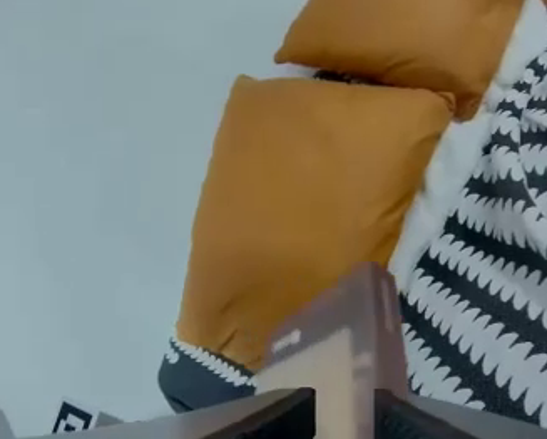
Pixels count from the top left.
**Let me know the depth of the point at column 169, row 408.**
29.7 inches

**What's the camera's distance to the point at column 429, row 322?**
9.4 inches

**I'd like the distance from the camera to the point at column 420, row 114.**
12.1 inches

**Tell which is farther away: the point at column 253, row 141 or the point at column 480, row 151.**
the point at column 253, row 141

